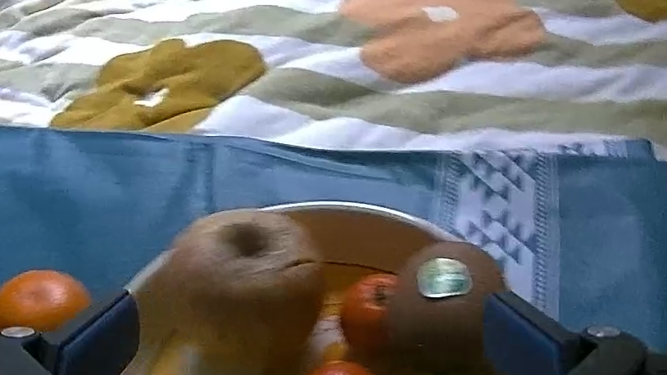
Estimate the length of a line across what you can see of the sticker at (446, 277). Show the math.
Physical size ~ 2.3 cm
Opposite edges: (417, 283), (471, 273)
Size in the image = sqrt((471 - 417)**2 + (283 - 273)**2) = 55 px
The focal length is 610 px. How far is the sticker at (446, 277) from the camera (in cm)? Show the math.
Depth = focal length * physical size / size in the image = 610 * 2.3 / 55 = 25.5 cm
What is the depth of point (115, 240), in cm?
36.7
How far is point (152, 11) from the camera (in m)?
1.015
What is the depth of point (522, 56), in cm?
77.0
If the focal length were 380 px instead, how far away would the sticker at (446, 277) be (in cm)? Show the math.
Depth = focal length * physical size / size in the image = 380 * 2.3 / 55 = 15.9 cm
